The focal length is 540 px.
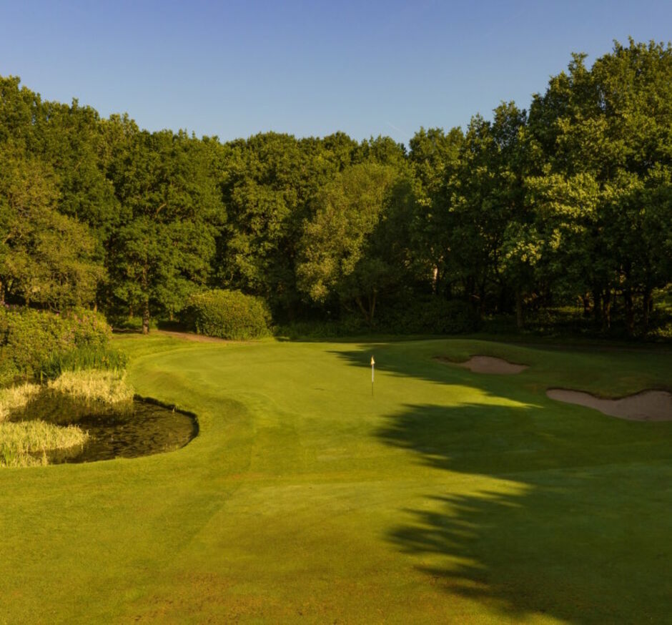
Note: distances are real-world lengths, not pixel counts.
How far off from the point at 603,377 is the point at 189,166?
44.3 meters

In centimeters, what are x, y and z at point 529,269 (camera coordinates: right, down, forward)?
(1506, -331, 4184)

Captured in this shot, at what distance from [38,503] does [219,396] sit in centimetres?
1223

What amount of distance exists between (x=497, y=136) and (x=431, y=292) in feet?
62.9

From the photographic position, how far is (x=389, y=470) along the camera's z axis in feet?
46.8

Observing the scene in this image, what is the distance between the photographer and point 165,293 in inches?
2062

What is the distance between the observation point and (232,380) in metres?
26.6

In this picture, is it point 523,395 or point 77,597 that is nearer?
point 77,597

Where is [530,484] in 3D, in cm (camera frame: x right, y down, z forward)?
(429, 380, 1186)

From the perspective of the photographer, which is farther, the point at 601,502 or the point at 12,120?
the point at 12,120

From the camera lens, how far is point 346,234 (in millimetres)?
54062

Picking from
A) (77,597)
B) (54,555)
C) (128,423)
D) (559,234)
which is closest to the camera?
(77,597)

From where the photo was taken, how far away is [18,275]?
132ft

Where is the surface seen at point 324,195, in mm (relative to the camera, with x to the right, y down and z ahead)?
(-1231, -12199, 56062)

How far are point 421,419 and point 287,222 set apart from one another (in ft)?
150

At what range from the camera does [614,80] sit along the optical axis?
133ft

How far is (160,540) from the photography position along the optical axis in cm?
953

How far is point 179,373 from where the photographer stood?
28.7 m

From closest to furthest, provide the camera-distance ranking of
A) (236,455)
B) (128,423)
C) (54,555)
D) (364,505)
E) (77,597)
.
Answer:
(77,597) < (54,555) < (364,505) < (236,455) < (128,423)

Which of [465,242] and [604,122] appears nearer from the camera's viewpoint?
[604,122]

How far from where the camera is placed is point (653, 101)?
1601 inches

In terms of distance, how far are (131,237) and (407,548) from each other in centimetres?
4917

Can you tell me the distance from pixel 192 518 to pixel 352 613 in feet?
16.1
